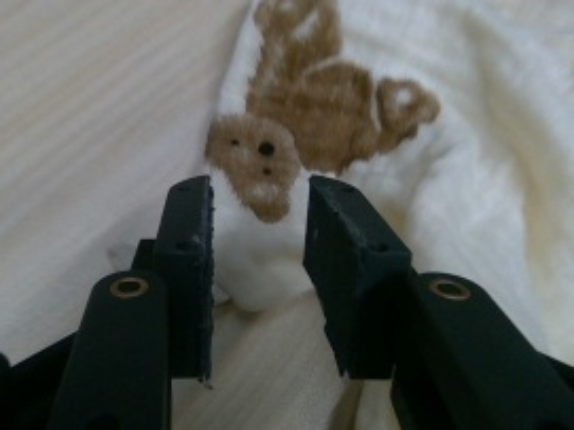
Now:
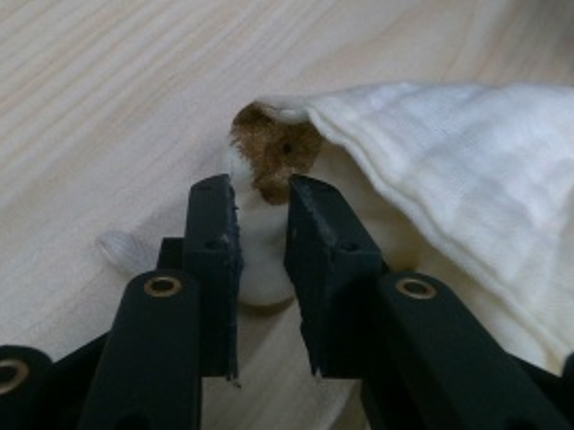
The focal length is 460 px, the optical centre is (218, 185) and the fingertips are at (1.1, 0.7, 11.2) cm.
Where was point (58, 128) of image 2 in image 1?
[71, 146]
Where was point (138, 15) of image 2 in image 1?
[148, 46]
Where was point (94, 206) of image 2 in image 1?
[104, 220]
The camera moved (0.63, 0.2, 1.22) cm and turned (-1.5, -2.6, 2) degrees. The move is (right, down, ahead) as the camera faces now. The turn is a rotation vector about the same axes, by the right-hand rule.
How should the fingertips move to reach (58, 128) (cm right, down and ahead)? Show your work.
Match in image 1: (71, 146)
Lens distortion: small
Without the rotation = (71, 146) rotated by (1.5, 2.6, -2) degrees = (92, 139)
Shift in x = 92 - 58 = 34 px
Pixels from centre = 92 - 218 = -126 px
Depth = (focal length × move right - pixels from centre × move ahead) / shift = (460 × 0.63 - (-126) × 1.22) / 34 = (289.8 - (-153.72)) / 34 = 443.52 / 34 = 13.0 cm
Right of the camera = (x - centre x) × depth / focal length = (58 - 218) × 13.0 / 460 = -4.5 cm
Down from the camera = (y - centre y) × depth / focal length = (128 - 185) × 13.0 / 460 = -1.6 cm
From the fingertips = (right, down, depth) - fingertips = (-4.5, -1.6, 13.0) - (1.1, 0.7, 11.2) = (-5.6, -2.3, 1.8) cm
Between the fingers? no
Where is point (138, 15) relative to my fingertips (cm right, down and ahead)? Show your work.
Match in image 1: (148, 46)
Lens distortion: small
Without the rotation = (148, 46) rotated by (1.5, 2.6, -2) degrees = (164, 36)
Shift in x = 164 - 138 = 26 px
Pixels from centre = 164 - 218 = -54 px
Depth = (focal length × move right - pixels from centre × move ahead) / shift = (460 × 0.63 - (-54) × 1.22) / 26 = (289.8 - (-65.88)) / 26 = 355.68 / 26 = 13.7 cm
Right of the camera = (x - centre x) × depth / focal length = (138 - 218) × 13.7 / 460 = -2.4 cm
Down from the camera = (y - centre y) × depth / focal length = (15 - 185) × 13.7 / 460 = -5.1 cm
From the fingertips = (right, down, depth) - fingertips = (-2.4, -5.1, 13.7) - (1.1, 0.7, 11.2) = (-3.5, -5.8, 2.5) cm
Between the fingers? no
